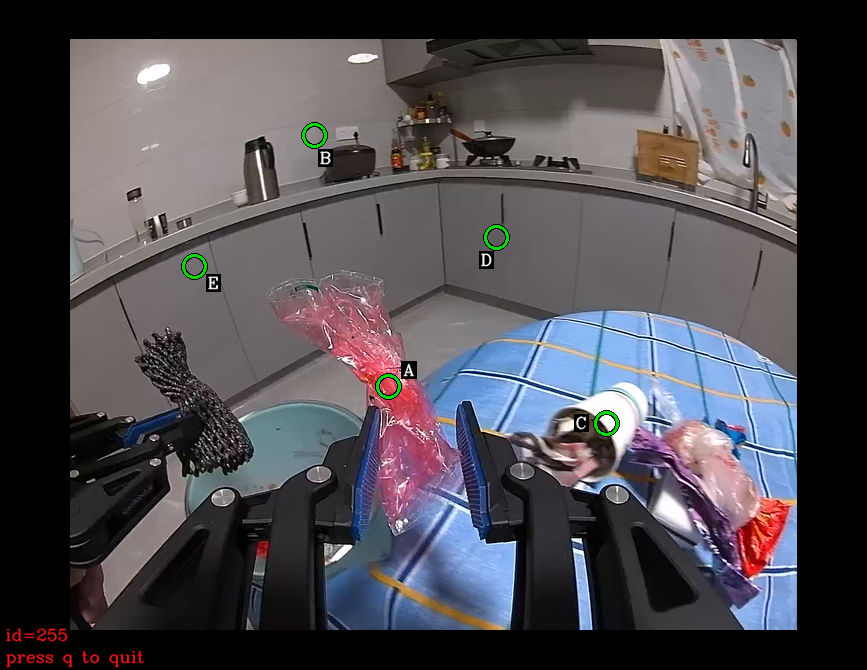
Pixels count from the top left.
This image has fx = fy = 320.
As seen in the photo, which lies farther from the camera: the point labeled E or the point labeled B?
point labeled B
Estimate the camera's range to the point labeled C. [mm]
207
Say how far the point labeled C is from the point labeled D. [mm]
1524
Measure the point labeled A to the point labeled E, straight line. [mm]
1135
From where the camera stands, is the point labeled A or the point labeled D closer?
point labeled A
